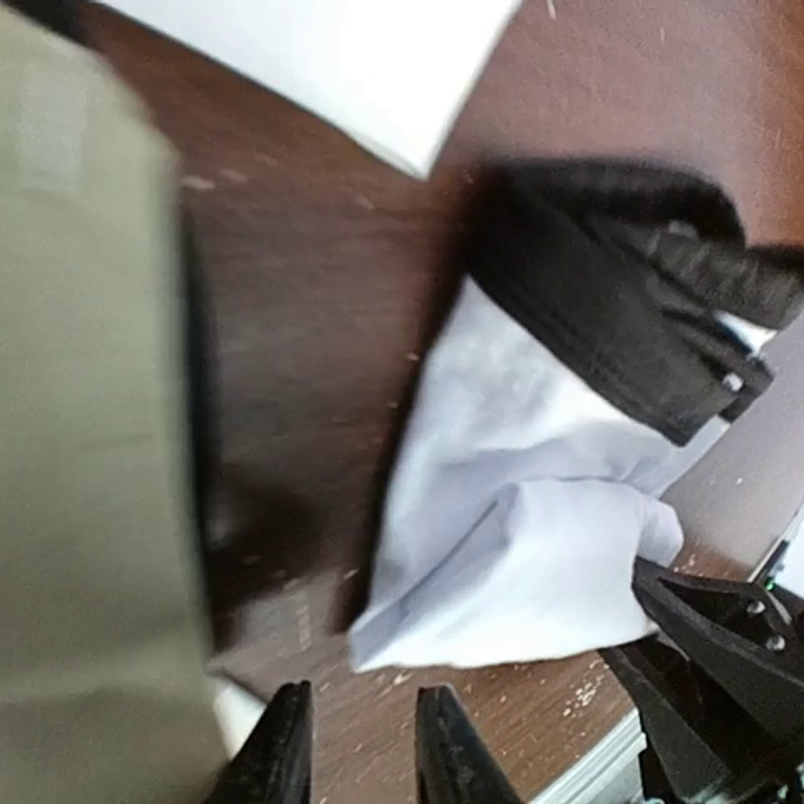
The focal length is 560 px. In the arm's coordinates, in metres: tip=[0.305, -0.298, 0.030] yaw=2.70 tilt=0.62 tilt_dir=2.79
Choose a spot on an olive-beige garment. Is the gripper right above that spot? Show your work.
Olive-beige garment: at (9, 627)
Spot straight below the gripper: (305, 639)
Offset right in the image ≈ -0.046 m
Offset up in the image ≈ 0.051 m
Image right, in the arm's axes = (cos(yaw), sin(yaw)) = (cos(2.70), sin(2.70)) = (-0.904, 0.427)
Image up, in the arm's axes = (-sin(yaw), cos(yaw)) = (-0.427, -0.904)
Move = offset right × image right + offset up × image up = -0.046 × (-0.904, 0.427) + 0.051 × (-0.427, -0.904) = (0.020, -0.066) m
Goal = tip + move = (0.305, -0.298) + (0.020, -0.066) = (0.325, -0.364) m
Distance to move = √(0.020² + (-0.066)²) = 0.069 m
Lined up (within 0.02 m)? 0.069 ≥ 0.02, so no
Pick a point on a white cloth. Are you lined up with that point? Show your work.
White cloth: at (523, 510)
Spot straight below the gripper: (305, 639)
Offset right in the image ≈ 0.034 m
Offset up in the image ≈ 0.031 m
Image right, in the arm's axes = (cos(yaw), sin(yaw)) = (cos(2.70), sin(2.70)) = (-0.904, 0.427)
Image up, in the arm's axes = (-sin(yaw), cos(yaw)) = (-0.427, -0.904)
Move = offset right × image right + offset up × image up = 0.034 × (-0.904, 0.427) + 0.031 × (-0.427, -0.904) = (-0.044, -0.014) m
Goal = tip + move = (0.305, -0.298) + (-0.044, -0.014) = (0.261, -0.312) m
Distance to move = √((-0.044)² + (-0.014)²) = 0.046 m
Lined up (within 0.02 m)? 0.046 ≥ 0.02, so no
